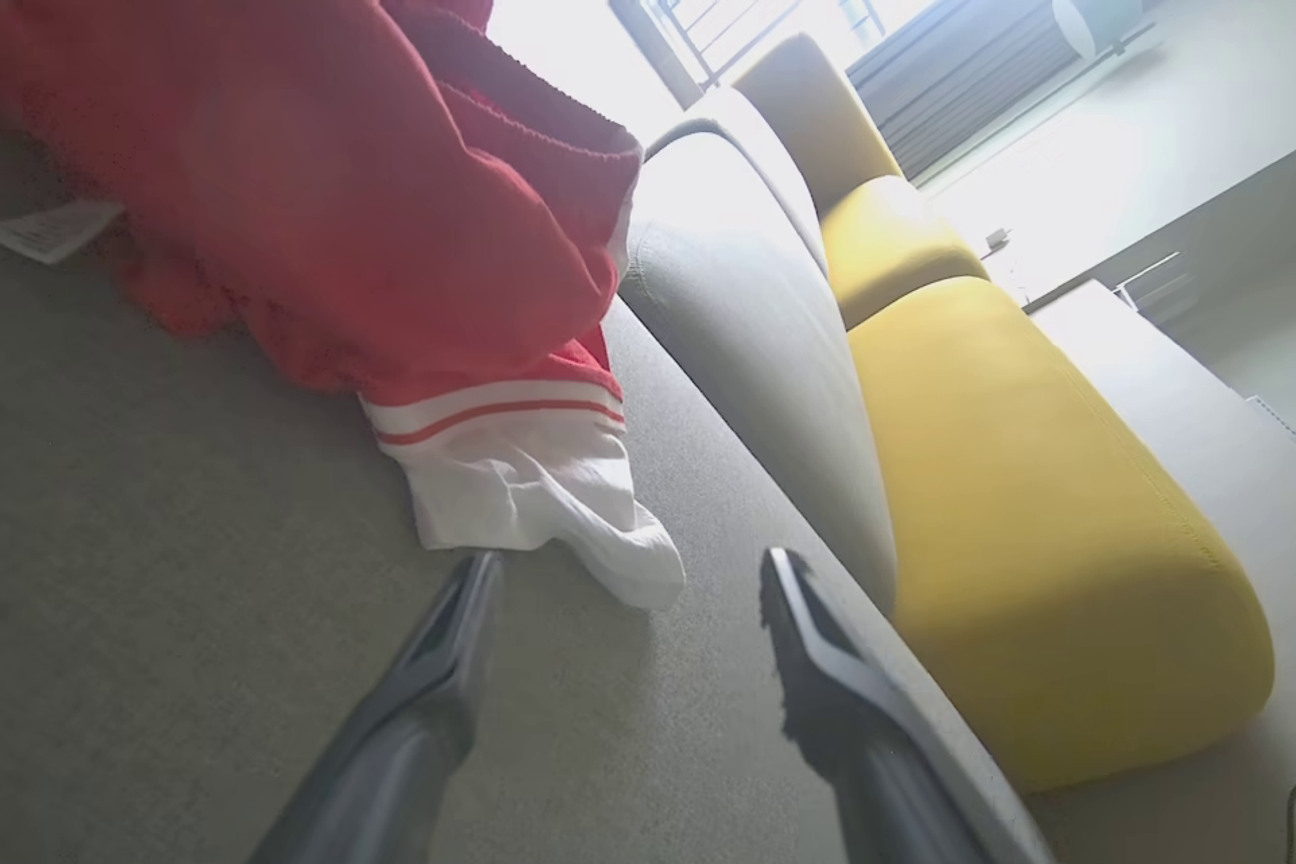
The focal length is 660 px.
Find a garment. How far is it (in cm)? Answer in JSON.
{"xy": [345, 214], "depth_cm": 16.8}
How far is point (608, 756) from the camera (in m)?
0.232
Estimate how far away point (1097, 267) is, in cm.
161.1
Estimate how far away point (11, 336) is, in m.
0.155
